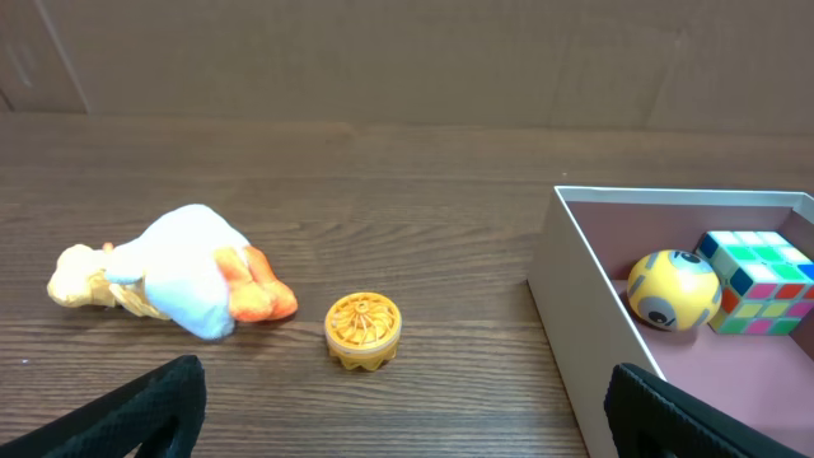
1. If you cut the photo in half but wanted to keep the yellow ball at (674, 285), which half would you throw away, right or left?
Left.
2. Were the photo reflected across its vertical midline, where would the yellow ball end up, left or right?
Left.
